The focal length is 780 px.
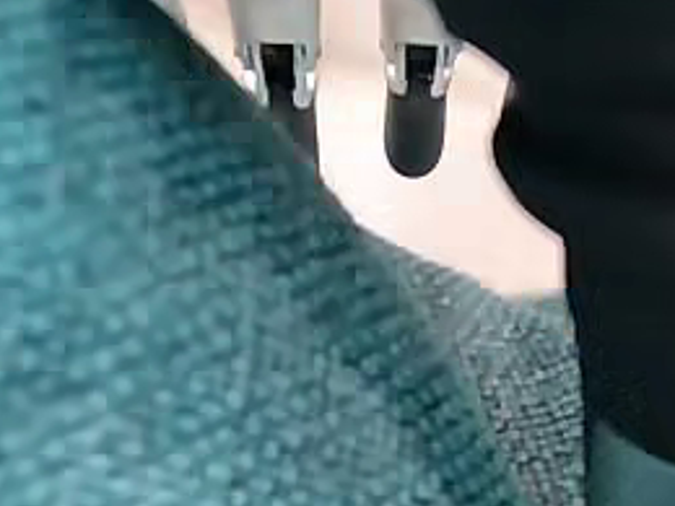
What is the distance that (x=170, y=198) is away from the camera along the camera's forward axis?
0.08 metres

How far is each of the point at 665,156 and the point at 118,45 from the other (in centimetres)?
5.6

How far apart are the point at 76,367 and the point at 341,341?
2.6cm

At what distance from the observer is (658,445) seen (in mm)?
64

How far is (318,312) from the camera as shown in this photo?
84 millimetres

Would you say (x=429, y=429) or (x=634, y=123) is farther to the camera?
(x=429, y=429)

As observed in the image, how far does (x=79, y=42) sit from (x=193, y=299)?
28 mm

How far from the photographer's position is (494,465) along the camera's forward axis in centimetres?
8.5

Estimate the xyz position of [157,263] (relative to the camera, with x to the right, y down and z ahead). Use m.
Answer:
(-0.017, 0.001, 0.079)

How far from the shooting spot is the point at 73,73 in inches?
3.22

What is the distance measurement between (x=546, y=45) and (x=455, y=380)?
1.66 inches

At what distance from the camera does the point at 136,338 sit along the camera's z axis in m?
0.07

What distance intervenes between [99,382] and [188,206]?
0.02 metres

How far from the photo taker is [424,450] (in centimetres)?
8.2

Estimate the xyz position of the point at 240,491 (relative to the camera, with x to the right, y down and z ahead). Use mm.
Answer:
(-9, 22, 72)

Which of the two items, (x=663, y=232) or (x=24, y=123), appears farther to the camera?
(x=24, y=123)

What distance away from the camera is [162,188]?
0.267 ft

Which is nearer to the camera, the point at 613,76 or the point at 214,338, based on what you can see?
the point at 613,76

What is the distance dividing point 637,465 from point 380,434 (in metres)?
0.03

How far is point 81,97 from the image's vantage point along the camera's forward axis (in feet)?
0.27

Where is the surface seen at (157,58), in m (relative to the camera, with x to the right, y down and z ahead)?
(-0.018, -0.020, 0.087)
